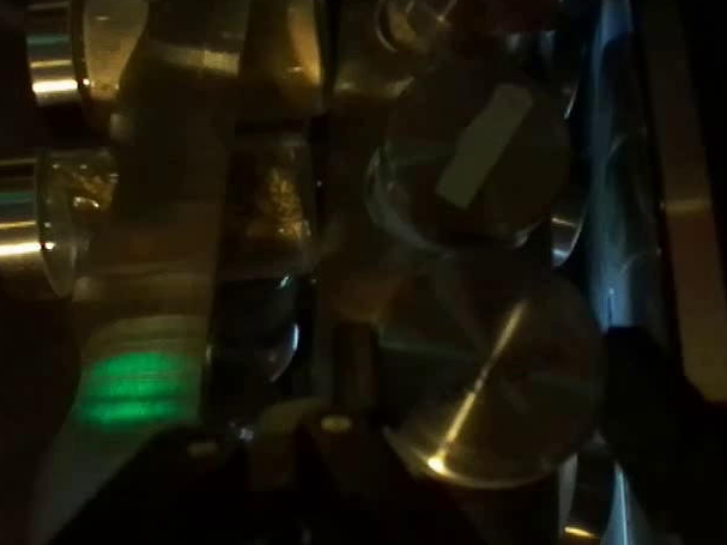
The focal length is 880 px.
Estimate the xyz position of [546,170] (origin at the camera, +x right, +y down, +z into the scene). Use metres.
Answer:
(0.042, -0.023, 0.203)

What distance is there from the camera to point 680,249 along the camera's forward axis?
0.814 feet

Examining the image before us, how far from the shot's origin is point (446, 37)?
0.777 ft

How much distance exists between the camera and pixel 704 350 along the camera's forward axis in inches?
9.21

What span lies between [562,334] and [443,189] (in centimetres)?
4.8

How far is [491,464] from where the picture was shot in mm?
174

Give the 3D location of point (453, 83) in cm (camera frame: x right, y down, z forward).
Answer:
(2.1, -4.5, 20.9)

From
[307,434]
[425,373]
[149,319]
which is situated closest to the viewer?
[307,434]

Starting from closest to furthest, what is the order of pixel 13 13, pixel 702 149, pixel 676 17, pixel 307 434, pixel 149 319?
pixel 307 434 < pixel 149 319 < pixel 702 149 < pixel 676 17 < pixel 13 13

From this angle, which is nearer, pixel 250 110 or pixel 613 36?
pixel 250 110

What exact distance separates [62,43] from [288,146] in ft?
0.244

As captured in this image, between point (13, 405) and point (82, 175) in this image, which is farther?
point (13, 405)

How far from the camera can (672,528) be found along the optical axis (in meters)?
0.138

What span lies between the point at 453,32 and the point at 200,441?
0.506 feet

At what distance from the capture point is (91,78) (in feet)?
0.845

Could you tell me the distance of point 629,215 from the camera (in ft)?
0.915

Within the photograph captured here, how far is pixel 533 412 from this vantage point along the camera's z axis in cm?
17.5

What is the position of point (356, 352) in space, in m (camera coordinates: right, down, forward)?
(-0.001, 0.014, 0.151)

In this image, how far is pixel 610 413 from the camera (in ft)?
0.539

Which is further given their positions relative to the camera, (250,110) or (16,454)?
(16,454)

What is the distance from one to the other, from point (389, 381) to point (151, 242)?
83mm

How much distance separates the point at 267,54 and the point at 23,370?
0.263 metres

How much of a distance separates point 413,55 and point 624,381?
120 millimetres
